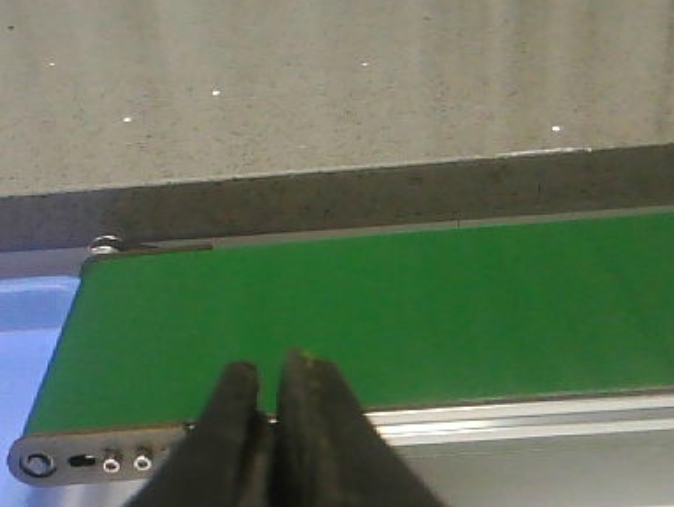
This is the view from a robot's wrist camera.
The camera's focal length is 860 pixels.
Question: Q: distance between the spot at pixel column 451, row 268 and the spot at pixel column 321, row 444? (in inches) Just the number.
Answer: 15.3

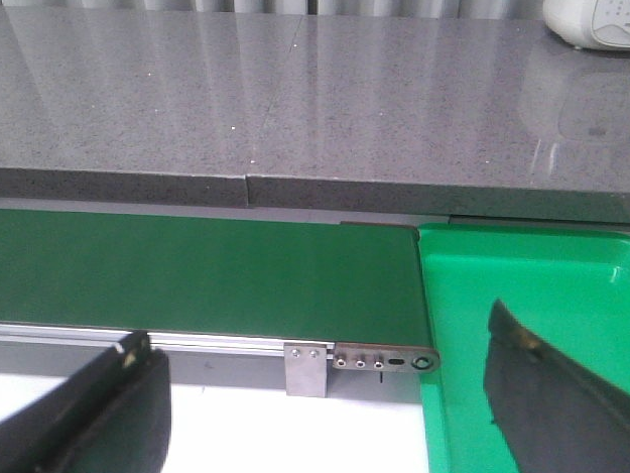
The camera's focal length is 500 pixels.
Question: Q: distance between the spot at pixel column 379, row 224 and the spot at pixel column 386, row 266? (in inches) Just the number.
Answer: 2.5

